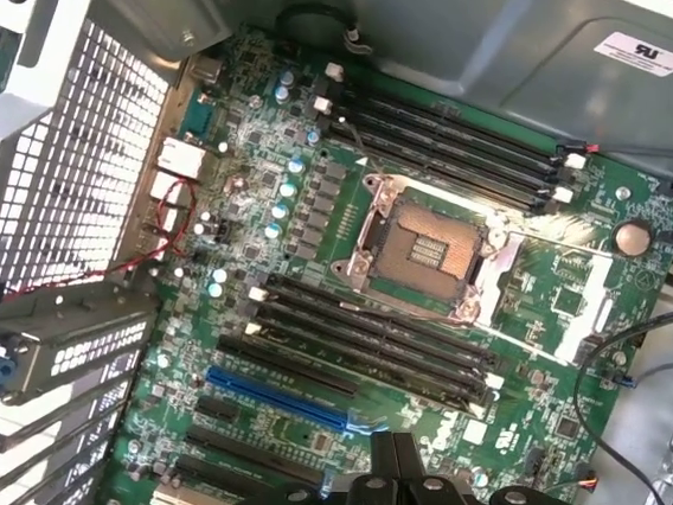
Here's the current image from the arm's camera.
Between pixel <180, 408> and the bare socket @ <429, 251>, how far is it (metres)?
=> It comes to 0.184 m.
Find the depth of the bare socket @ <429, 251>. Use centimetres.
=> It's 28.2 cm away.
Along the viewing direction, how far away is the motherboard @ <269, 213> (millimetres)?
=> Depth: 288 mm.
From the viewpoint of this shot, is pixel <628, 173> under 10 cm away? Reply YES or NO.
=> NO
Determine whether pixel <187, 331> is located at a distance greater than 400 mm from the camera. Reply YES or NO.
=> NO
